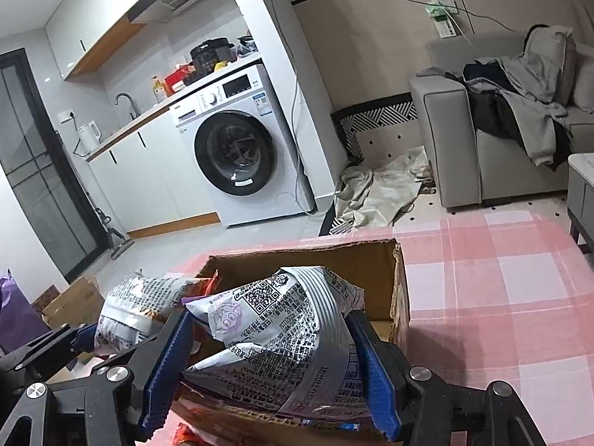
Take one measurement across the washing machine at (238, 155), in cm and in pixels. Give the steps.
Physical size ≈ 77.1 cm
Endpoints: (200, 172), (291, 133)
Apparent size = √((291 − 200)² + (172 − 133)²) = 99 px
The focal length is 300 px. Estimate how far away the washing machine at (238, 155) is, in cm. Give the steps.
Distance from the camera = focal length × physical size / apparent size = 300 × 77.1 / 99 = 233.6 cm
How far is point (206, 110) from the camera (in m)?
2.125
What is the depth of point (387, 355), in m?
0.084
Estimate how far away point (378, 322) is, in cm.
31.3
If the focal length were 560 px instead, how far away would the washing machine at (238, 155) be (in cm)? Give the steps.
Distance from the camera = focal length × physical size / apparent size = 560 × 77.1 / 99 = 436.1 cm
